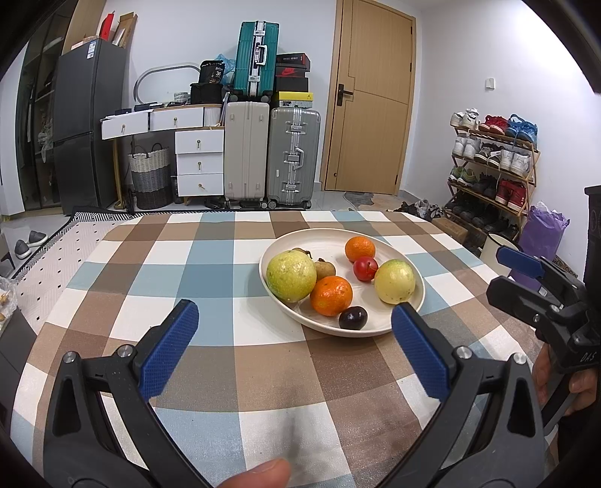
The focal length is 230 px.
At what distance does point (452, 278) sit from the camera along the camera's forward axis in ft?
0.974

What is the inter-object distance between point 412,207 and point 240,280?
1773 mm

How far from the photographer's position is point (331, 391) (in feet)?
0.494

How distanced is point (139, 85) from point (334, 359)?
2316 mm

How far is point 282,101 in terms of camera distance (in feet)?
4.772

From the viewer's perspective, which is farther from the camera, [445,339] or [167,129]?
[167,129]

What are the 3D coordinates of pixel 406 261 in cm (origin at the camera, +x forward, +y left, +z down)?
(28.8, -15.4, 3.6)

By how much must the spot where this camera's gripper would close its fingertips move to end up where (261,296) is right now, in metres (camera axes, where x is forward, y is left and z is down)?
(0.117, 0.035, 0.033)

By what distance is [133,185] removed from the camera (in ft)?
4.727

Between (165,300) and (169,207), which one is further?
(169,207)

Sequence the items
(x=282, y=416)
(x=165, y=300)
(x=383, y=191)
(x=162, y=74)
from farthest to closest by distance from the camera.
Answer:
(x=383, y=191) → (x=162, y=74) → (x=165, y=300) → (x=282, y=416)

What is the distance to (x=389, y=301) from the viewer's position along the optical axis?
0.228m

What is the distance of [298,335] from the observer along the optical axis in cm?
20.4

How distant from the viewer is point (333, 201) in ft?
6.454

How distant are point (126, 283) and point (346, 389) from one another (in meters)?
0.270

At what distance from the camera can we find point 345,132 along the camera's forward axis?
2.008 m

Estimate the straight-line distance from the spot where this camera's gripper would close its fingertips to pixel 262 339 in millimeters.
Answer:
93

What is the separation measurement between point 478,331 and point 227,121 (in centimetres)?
159.2

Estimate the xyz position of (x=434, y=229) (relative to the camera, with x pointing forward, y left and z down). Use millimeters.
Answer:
(466, -328, -12)

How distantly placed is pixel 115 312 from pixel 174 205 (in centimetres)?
162.6

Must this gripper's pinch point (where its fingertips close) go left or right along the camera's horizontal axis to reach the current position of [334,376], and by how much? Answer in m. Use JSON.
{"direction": "right", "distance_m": 0.034}

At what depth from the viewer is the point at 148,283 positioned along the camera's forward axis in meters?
0.237

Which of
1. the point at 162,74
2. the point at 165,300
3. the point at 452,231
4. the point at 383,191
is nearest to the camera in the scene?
the point at 165,300

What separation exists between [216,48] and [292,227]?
1.945m

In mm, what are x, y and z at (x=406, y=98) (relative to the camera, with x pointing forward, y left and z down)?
(1907, -1189, -1434)

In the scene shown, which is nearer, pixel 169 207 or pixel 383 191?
pixel 169 207

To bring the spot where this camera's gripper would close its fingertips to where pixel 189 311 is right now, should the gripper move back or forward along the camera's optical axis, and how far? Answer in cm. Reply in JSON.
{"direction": "back", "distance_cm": 3.4}
